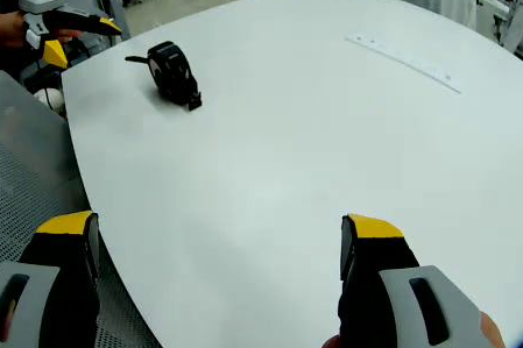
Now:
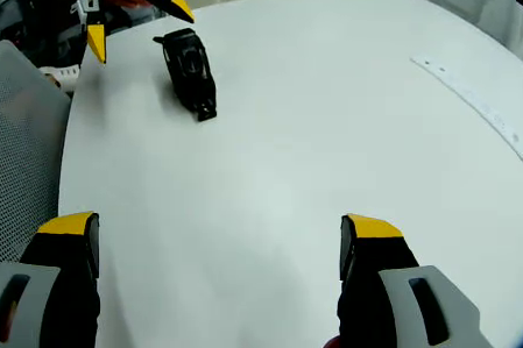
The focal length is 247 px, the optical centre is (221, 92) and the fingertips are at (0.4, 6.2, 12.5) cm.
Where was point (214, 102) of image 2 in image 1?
[198, 94]
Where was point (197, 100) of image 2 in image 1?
[186, 94]
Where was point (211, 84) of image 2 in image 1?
[193, 81]
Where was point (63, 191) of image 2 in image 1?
[91, 204]
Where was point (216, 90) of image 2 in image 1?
[197, 86]
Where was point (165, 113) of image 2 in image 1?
[160, 111]
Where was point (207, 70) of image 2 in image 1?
[189, 71]
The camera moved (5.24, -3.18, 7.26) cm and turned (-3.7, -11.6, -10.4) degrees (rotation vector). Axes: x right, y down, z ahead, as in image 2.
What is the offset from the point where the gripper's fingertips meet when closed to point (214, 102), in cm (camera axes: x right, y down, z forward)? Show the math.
Same point in image 1: (198, 94)
Lens distortion: small
Corrected for the turn = (198, 94) rotated by (3.7, 11.6, 10.4) degrees = (249, 78)
Parallax in x = 249 - 214 = 35 px
Pixels from centre = 249 - 221 = 28 px
Depth = (focal length · move right - pixels from centre · move ahead) / parallax = (247 · 5.24 - 28 · 7.26) / 35 = (1294.28 - 203.28) / 35 = 1091 / 35 = 31.2 cm
Right of the camera = (x - centre x) · depth / focal length = (214 - 221) · 31.2 / 247 = -0.9 cm
Down from the camera = (y - centre y) · depth / focal length = (102 - 92) · 31.2 / 247 = 1.3 cm
From the fingertips = (right, down, depth) - fingertips = (-0.9, 1.3, 31.2) - (0.4, 6.2, 12.5) = (-1.3, -4.9, 18.7) cm
Between the fingers? no
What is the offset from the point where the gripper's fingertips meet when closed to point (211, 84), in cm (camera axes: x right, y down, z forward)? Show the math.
Same point in image 1: (193, 81)
Lens distortion: small
Corrected for the turn = (193, 81) rotated by (3.7, 11.6, 10.4) degrees = (247, 65)
Parallax in x = 247 - 211 = 36 px
Pixels from centre = 247 - 221 = 26 px
Depth = (focal length · move right - pixels from centre · move ahead) / parallax = (247 · 5.24 - 26 · 7.26) / 36 = (1294.28 - 188.76) / 36 = 1105.52 / 36 = 30.7 cm
Right of the camera = (x - centre x) · depth / focal length = (211 - 221) · 30.7 / 247 = -1.2 cm
Down from the camera = (y - centre y) · depth / focal length = (84 - 92) · 30.7 / 247 = -1.0 cm
From the fingertips = (right, down, depth) - fingertips = (-1.2, -1.0, 30.7) - (0.4, 6.2, 12.5) = (-1.6, -7.2, 18.2) cm
Between the fingers? no
